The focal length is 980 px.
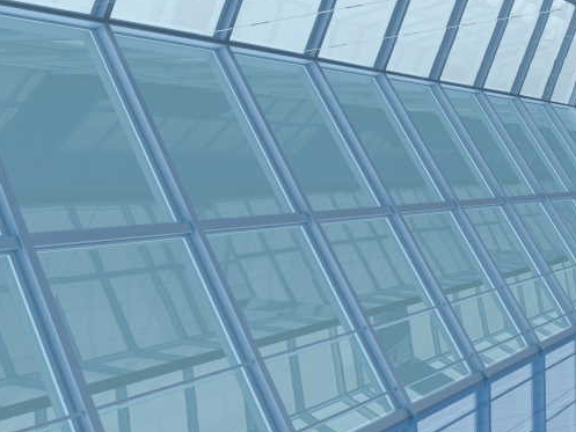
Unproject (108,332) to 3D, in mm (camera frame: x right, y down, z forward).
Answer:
(-8372, 5229, 50322)

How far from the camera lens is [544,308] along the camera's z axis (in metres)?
32.1

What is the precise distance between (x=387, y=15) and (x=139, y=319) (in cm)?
3986

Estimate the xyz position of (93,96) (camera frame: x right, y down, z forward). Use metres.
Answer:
(-9.91, -6.20, 51.57)

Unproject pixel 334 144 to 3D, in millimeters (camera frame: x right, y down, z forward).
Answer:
(1881, -2925, 40350)

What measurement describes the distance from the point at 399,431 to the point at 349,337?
2958cm

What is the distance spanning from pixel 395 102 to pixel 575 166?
23.5 m

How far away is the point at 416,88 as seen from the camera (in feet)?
126

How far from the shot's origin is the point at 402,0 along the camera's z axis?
9744 mm

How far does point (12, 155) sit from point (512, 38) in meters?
45.1

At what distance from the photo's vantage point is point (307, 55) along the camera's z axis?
12.9 metres

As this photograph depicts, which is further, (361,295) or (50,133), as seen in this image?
(50,133)

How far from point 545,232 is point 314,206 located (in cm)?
1051

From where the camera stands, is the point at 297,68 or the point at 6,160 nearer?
the point at 297,68

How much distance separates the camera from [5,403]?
2119 inches

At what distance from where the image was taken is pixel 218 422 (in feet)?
150

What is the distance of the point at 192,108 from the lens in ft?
155

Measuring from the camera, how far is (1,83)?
54.6m

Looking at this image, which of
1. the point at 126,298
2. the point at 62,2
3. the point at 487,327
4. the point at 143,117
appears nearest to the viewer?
the point at 62,2

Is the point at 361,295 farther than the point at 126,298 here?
No

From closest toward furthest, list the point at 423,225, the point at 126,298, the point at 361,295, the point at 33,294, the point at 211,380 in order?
the point at 33,294
the point at 423,225
the point at 361,295
the point at 211,380
the point at 126,298

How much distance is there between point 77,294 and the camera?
169ft

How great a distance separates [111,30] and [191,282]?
3696 cm
